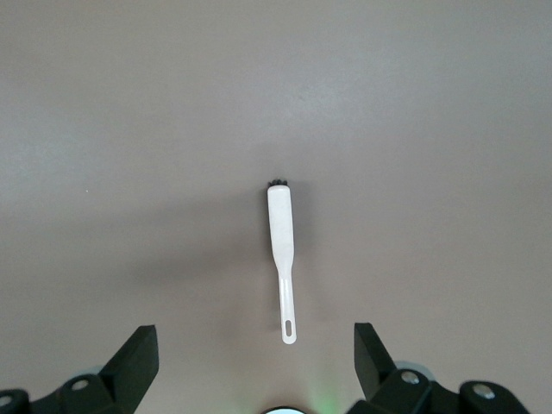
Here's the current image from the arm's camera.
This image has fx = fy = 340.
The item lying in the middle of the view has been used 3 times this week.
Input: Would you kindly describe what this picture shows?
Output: A slim white object with a dark, bristle-like tip and a hole in its handle lies on a plain grey surface, with black gripper parts at the bottom corners.
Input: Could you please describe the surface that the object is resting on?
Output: It is resting on a plain, smooth, greyish surface.
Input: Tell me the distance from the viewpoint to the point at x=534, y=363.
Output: ~27.2 in.
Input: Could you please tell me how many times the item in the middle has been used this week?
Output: It has been used 3 times this week.
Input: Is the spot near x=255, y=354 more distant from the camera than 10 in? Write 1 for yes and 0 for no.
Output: 1
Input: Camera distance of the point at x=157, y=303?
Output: ~25.8 in.
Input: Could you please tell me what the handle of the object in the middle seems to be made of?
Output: Smooth plastic
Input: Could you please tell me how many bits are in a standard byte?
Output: Eight bits
